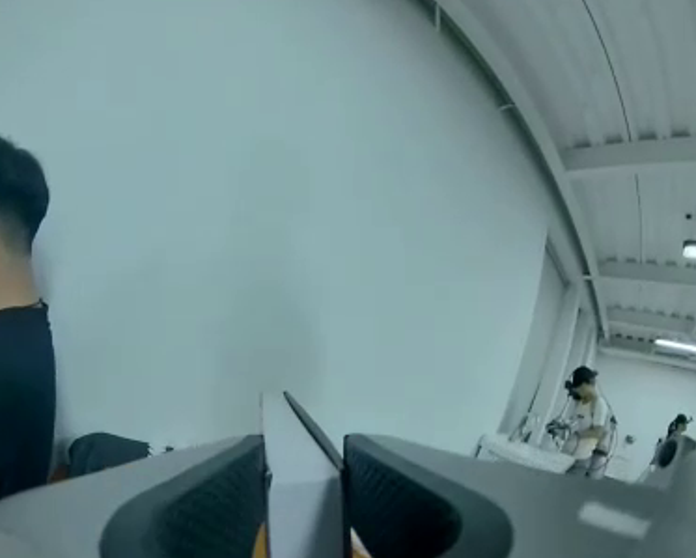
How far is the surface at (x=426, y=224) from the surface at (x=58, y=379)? 1.140 metres.
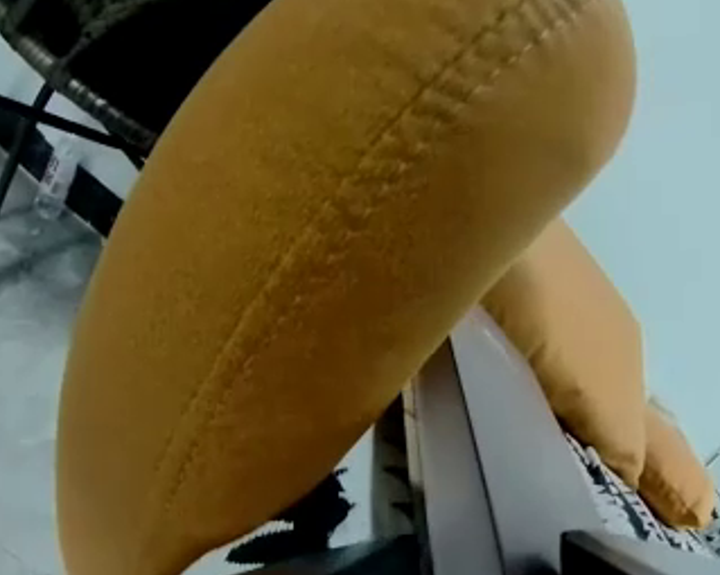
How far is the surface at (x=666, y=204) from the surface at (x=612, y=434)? 0.726 metres.
